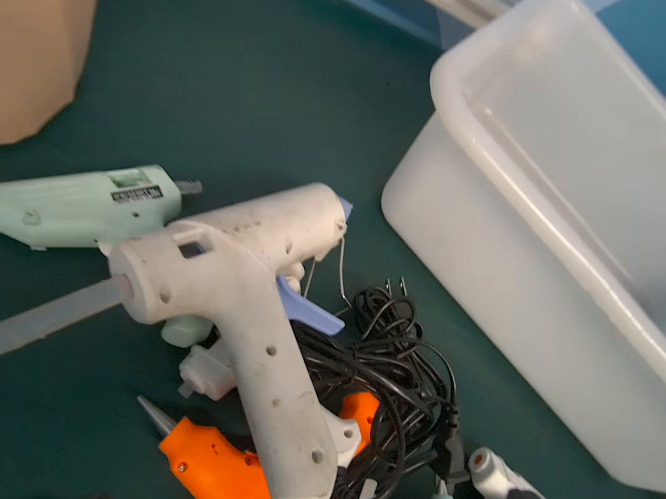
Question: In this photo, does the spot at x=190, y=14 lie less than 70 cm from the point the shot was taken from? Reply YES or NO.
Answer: YES

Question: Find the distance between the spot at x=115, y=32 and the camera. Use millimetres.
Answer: 290 mm

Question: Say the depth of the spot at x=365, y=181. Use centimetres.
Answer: 35.2 cm

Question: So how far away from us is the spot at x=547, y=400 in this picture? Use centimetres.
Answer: 34.4 cm

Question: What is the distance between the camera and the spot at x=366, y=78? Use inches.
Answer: 16.0 in

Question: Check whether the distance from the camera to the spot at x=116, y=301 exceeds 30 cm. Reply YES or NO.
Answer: NO

